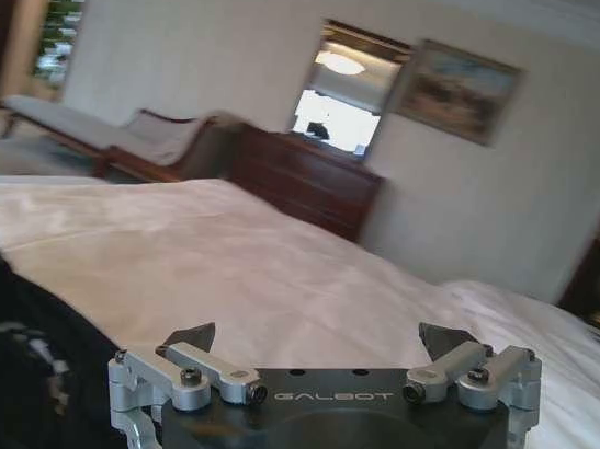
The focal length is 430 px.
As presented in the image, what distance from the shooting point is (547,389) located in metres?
0.711

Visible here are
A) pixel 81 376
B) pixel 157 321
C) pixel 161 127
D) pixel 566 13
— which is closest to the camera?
pixel 81 376

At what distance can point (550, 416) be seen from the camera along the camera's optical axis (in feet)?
2.172

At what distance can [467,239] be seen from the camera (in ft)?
11.198

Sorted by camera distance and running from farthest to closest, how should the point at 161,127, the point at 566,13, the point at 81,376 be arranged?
1. the point at 161,127
2. the point at 566,13
3. the point at 81,376

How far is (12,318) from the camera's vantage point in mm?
416

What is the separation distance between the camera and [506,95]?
10.641 ft

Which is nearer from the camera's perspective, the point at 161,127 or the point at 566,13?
the point at 566,13

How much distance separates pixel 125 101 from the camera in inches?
159.03

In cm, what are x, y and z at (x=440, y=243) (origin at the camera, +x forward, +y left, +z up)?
(346.7, -113.1, -15.6)

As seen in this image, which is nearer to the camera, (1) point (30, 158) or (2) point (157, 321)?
(2) point (157, 321)

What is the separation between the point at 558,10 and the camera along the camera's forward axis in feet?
10.203

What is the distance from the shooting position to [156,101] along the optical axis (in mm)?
3962

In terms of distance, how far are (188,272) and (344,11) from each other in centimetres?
330.3

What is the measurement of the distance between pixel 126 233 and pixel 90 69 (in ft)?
13.078

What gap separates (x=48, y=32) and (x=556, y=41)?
16.249 ft

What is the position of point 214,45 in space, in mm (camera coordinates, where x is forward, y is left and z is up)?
(3770, 748, 1568)

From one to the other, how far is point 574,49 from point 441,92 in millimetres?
946

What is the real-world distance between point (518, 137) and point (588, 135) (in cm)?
47.2

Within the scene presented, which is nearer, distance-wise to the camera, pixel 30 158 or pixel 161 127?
pixel 30 158

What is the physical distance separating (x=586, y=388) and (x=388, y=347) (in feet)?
1.077

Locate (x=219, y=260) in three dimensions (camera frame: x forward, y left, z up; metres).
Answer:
(0.882, 0.164, -0.074)

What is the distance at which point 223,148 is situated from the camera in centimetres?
341.5
